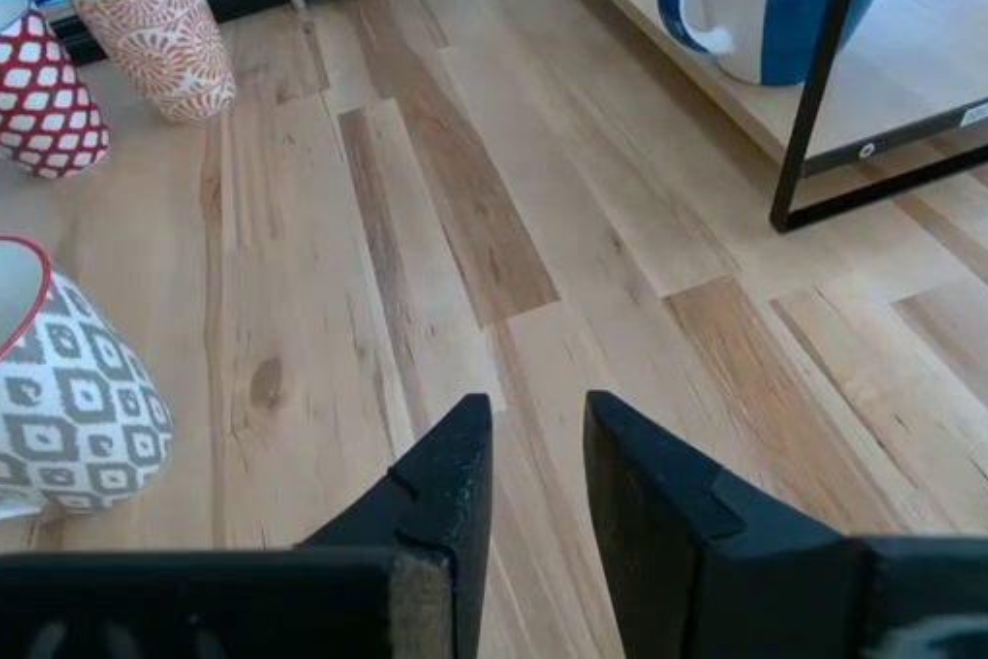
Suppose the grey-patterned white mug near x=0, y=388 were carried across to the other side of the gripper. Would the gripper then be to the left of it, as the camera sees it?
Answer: yes
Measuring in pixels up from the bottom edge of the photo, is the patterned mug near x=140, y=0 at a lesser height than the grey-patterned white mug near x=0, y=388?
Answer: no
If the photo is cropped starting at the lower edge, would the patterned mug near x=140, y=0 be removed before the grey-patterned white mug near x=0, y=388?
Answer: no
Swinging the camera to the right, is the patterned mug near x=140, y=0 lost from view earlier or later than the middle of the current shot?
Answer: earlier
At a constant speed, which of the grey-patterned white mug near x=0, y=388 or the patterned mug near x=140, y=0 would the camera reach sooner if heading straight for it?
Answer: the grey-patterned white mug
